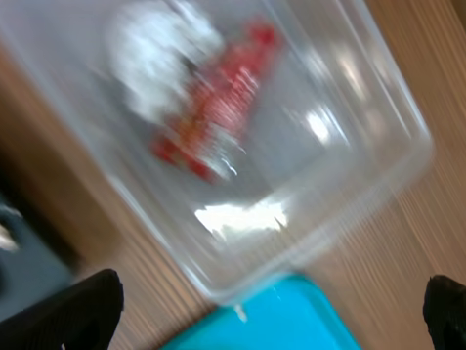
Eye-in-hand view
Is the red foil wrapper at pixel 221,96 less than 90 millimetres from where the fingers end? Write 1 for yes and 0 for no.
0
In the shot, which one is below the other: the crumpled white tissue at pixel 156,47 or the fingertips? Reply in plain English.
The fingertips appear below the crumpled white tissue at pixel 156,47 in the shot.
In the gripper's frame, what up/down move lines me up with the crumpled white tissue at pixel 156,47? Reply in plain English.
The up/down move of the end effector in its own frame that lines it up with the crumpled white tissue at pixel 156,47 is 53 millimetres up.
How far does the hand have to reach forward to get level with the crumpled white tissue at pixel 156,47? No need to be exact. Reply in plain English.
The forward distance from the fingertips along the approach axis to the crumpled white tissue at pixel 156,47 is 195 millimetres.
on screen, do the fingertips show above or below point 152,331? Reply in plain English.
The fingertips appear above point 152,331 in the picture.
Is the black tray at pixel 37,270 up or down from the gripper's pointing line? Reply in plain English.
In the gripper's own frame, the vertical direction toward the black tray at pixel 37,270 is down.
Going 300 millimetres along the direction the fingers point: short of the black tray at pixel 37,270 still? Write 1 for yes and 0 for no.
0
